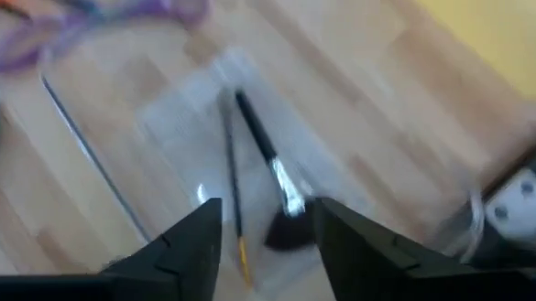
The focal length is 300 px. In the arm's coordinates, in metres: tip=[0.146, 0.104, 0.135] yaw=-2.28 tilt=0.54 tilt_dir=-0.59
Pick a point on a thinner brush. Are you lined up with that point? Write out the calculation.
Thinner brush: at (235, 190)
Going straight down, the gripper lands at: (273, 215)
Gap right in the image ≈ -0.032 m
Gap up in the image ≈ 0.021 m
Image right, in the arm's axes = (cos(yaw), sin(yaw)) = (cos(-2.28), sin(-2.28)) = (-0.651, -0.759)
Image up, in the arm's axes = (-sin(yaw), cos(yaw)) = (0.759, -0.651)
Move = gap right * image right + gap up * image up = -0.032 * (-0.651, -0.759) + 0.021 * (0.759, -0.651) = (0.037, 0.011) m
Target = tip + move = (0.146, 0.104) + (0.037, 0.011) = (0.183, 0.115) m
Length of the move = sqrt(0.037^2 + 0.011^2) = 0.039 m
Lined up (within 0.02 m)? 0.039 >= 0.02, so no
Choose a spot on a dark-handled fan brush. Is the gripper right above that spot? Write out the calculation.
Dark-handled fan brush: at (290, 194)
Going straight down, the gripper lands at: (273, 215)
Gap right in the image ≈ 0.015 m
Gap up in the image ≈ 0.018 m
Image right, in the arm's axes = (cos(yaw), sin(yaw)) = (cos(-2.28), sin(-2.28)) = (-0.651, -0.759)
Image up, in the arm's axes = (-sin(yaw), cos(yaw)) = (0.759, -0.651)
Move = gap right * image right + gap up * image up = 0.015 * (-0.651, -0.759) + 0.018 * (0.759, -0.651) = (0.004, -0.023) m
Target = tip + move = (0.146, 0.104) + (0.004, -0.023) = (0.150, 0.081) m
Length of the move = sqrt(0.004^2 + (-0.023)^2) = 0.023 m
Lined up (within 0.02 m)? 0.023 >= 0.02, so no
